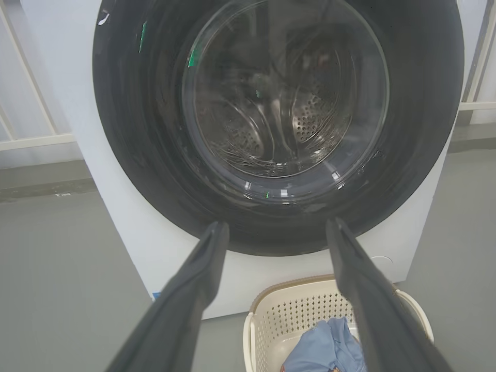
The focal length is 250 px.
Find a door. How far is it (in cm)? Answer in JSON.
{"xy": [419, 155], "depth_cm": 37.6}
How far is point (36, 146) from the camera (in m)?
1.122
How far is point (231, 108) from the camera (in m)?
0.377
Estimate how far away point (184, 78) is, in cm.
31.7
